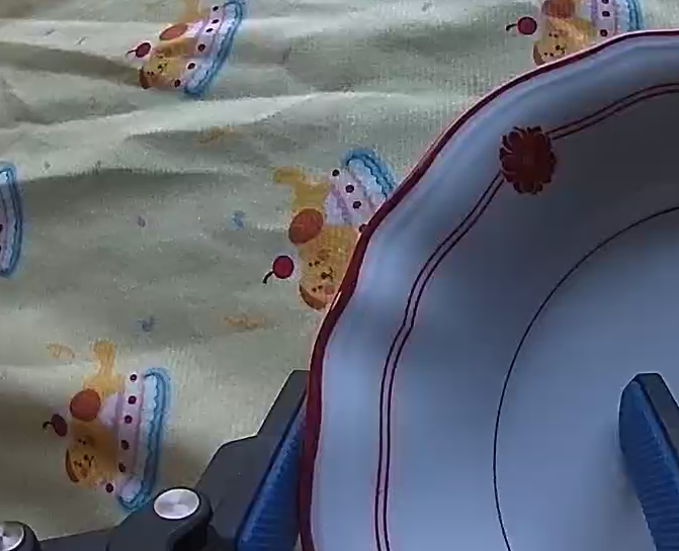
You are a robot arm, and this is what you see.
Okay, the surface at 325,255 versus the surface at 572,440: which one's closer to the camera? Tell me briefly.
Closer: the surface at 572,440
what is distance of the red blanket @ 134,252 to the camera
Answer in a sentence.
I can't see the red blanket here.
